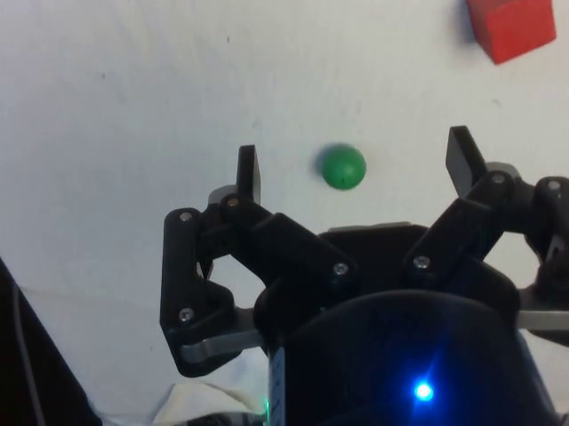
### Which is closer to where the photo was taken from, the red cube or the ball?
The red cube

### will need to grip the ball, how wide is it
About 4.1 cm

